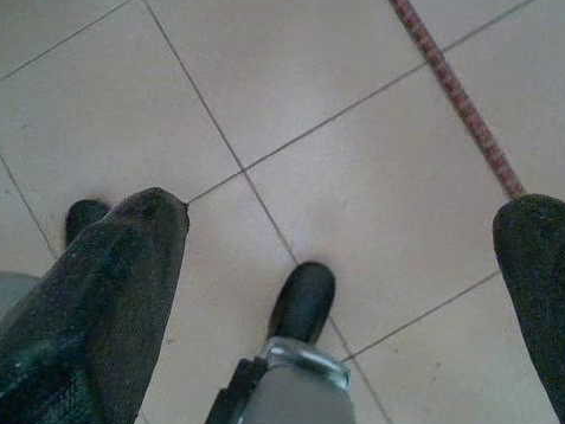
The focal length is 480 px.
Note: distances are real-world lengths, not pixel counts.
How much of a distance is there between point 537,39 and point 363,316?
451 millimetres

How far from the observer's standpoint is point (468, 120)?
2.110ft

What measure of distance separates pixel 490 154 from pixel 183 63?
0.450m

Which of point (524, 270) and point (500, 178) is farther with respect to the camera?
point (500, 178)

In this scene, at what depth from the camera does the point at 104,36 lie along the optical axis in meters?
0.674

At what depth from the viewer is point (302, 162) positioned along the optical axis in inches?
26.11

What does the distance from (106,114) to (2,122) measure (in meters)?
0.154

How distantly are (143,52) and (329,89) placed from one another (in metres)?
0.271

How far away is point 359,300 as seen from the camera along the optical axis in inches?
26.14

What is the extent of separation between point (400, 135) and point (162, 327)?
60.4cm

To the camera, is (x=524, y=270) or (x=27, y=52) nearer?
(x=524, y=270)

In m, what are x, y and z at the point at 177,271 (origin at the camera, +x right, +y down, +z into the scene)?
(-0.022, 0.012, 0.099)

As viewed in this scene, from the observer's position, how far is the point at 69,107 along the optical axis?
2.241 ft

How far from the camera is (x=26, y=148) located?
690 mm

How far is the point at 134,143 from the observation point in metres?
0.680

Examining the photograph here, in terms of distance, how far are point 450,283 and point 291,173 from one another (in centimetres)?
26.7

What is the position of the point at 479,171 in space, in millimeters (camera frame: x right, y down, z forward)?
(272, -57, 649)

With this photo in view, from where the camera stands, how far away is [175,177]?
67.8 centimetres

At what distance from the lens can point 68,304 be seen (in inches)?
2.45

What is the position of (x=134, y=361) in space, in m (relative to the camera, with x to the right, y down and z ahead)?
(-0.023, 0.023, 0.076)
